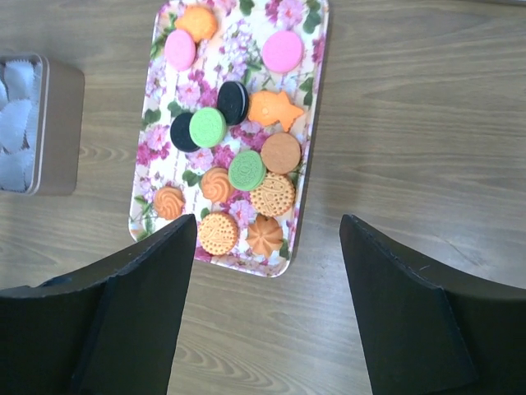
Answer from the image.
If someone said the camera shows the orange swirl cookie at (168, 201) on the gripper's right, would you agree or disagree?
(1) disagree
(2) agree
1
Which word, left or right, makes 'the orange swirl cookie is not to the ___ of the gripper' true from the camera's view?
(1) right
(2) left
1
